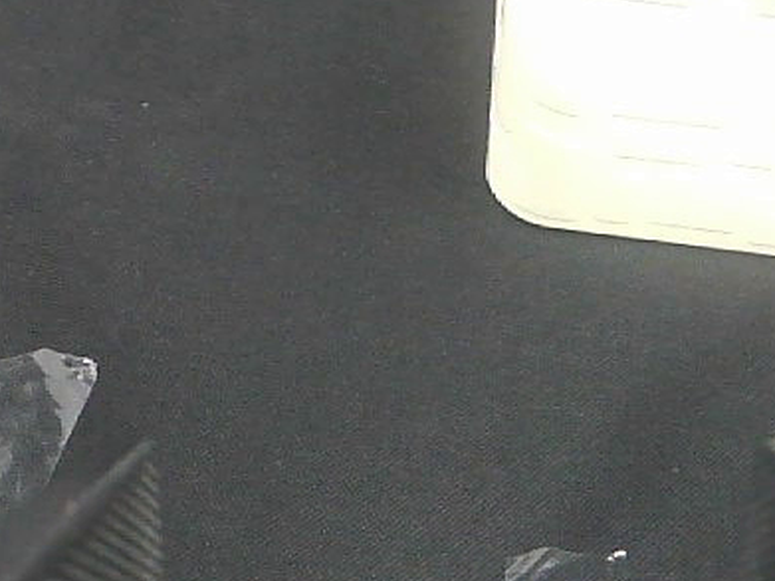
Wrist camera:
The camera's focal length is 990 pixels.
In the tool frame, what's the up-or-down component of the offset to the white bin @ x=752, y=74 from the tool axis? 0.3 cm up.
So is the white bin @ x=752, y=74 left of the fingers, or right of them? Right.
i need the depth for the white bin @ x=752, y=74 ~37.6 cm.
